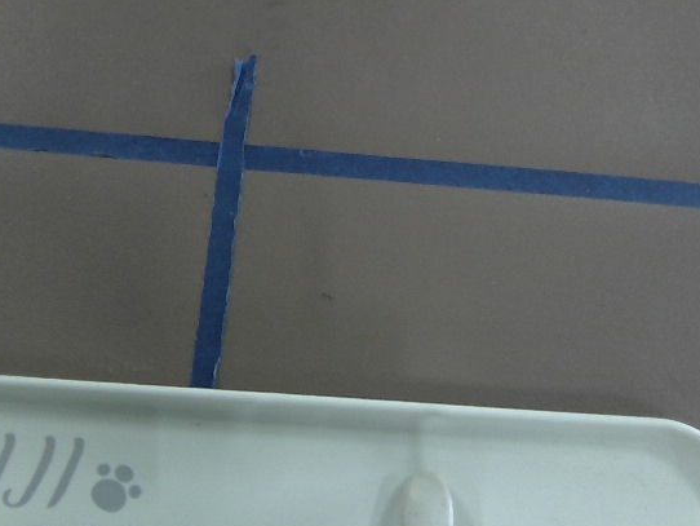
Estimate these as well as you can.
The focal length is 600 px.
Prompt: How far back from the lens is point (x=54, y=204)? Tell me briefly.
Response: Roughly 0.222 m.

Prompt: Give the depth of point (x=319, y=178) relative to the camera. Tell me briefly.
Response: Close to 0.227 m.

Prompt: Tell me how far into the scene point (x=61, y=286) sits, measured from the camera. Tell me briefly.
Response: The depth is 0.217 m.

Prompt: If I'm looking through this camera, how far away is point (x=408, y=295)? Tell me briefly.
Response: 0.220 m from the camera.

